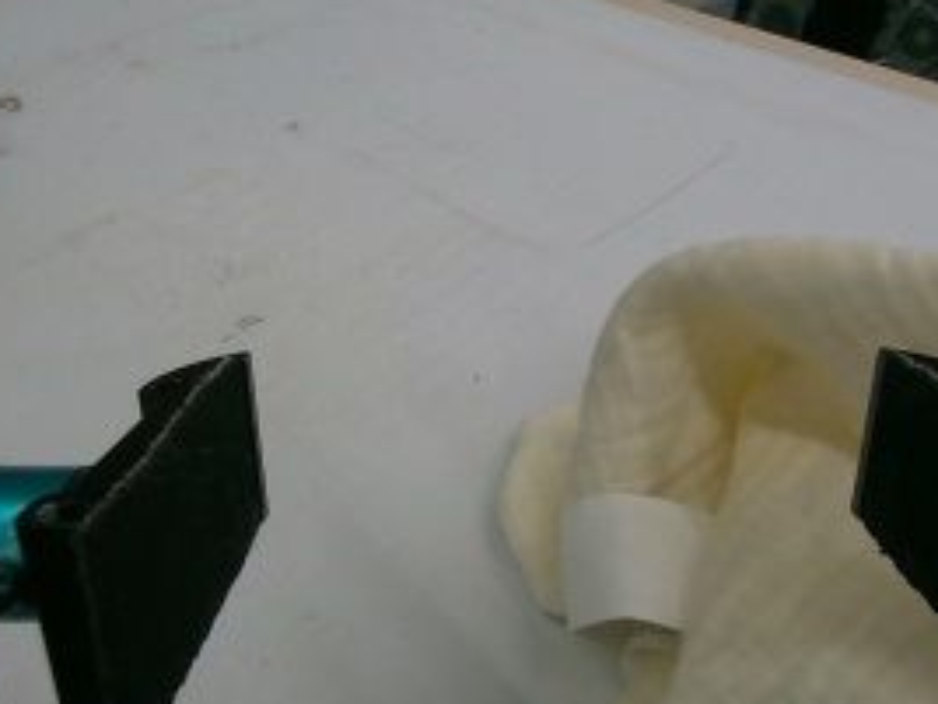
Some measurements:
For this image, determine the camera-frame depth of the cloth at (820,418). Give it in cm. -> Approx. 16.0 cm
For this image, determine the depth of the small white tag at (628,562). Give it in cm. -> Approx. 15.7 cm
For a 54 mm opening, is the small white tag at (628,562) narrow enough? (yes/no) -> Yes
